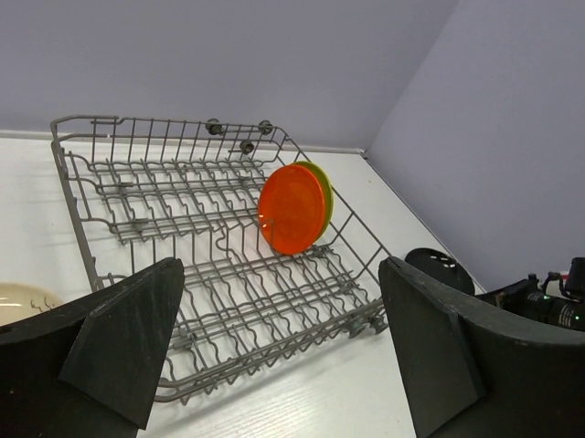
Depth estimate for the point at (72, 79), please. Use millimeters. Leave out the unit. 578
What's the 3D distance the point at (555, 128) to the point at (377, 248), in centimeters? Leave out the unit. 42.7
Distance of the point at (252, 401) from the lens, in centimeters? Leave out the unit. 42.5
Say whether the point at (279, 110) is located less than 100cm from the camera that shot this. yes
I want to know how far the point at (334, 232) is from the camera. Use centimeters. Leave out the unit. 72.6
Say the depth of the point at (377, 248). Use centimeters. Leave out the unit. 74.4
